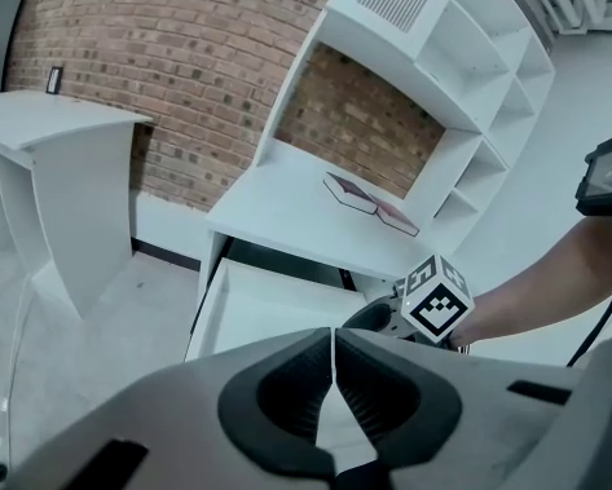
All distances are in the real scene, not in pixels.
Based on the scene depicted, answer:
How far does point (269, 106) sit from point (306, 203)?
1.785ft

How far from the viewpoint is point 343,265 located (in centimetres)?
35.3

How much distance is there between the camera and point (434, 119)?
0.75 meters

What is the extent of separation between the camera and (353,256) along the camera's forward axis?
0.38 meters

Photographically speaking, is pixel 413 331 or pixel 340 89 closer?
pixel 413 331

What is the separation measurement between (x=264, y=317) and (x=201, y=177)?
2.528 ft

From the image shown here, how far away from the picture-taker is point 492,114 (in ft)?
1.55

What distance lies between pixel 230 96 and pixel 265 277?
769 millimetres

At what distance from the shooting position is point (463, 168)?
599 mm

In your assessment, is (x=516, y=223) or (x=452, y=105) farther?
(x=516, y=223)

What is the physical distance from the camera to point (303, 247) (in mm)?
335

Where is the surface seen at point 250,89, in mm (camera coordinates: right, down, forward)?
(-251, -636, 674)

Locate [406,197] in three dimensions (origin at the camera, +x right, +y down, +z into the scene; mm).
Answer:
(511, -244, 893)

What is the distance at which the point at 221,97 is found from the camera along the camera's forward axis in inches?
26.81

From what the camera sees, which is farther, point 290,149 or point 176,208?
point 176,208

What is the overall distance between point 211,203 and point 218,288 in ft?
2.38

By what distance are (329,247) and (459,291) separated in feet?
0.78

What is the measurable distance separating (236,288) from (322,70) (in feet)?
2.87

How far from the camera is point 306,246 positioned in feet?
1.12

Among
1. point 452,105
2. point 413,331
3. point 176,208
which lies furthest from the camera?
point 176,208

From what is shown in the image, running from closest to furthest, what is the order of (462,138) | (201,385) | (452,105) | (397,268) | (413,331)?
1. (201,385)
2. (413,331)
3. (397,268)
4. (452,105)
5. (462,138)

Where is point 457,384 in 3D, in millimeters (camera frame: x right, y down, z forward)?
(45, 45, 43)

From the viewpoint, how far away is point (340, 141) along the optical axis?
81.6 cm
